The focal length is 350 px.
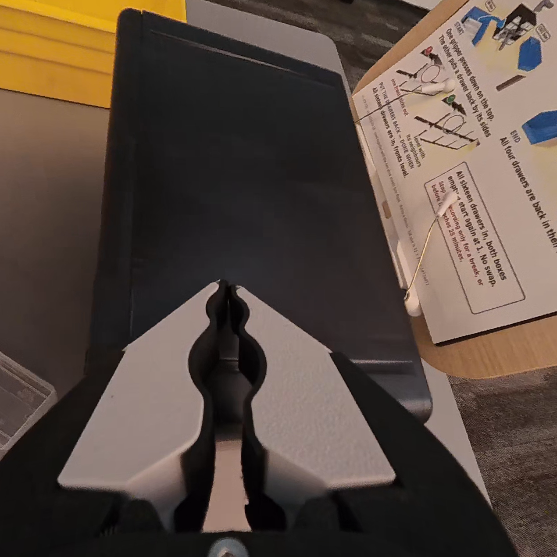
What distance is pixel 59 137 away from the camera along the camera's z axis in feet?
1.362

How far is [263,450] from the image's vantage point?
0.220 feet

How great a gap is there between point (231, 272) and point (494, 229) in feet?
0.747

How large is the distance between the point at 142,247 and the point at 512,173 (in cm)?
28.1

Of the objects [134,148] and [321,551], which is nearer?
[321,551]

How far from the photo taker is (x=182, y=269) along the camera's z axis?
158 millimetres

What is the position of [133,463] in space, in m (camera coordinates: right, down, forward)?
(-0.028, 0.035, 0.061)

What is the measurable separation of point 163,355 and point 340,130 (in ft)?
0.712

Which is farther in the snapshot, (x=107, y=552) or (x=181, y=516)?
(x=181, y=516)

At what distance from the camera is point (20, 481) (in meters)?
0.055

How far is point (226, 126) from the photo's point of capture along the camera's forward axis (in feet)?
0.704

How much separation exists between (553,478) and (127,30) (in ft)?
6.167

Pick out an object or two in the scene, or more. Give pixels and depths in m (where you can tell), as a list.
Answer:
- instruction sheet (496, 176): 0.308 m
- yellow bin (31, 12)

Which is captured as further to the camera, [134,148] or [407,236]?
[407,236]

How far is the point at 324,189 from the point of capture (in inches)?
8.78

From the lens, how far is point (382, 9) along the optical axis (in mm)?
2918

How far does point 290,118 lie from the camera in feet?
0.797

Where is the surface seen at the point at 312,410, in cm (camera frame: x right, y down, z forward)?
(0.7, 3.0, 7.7)
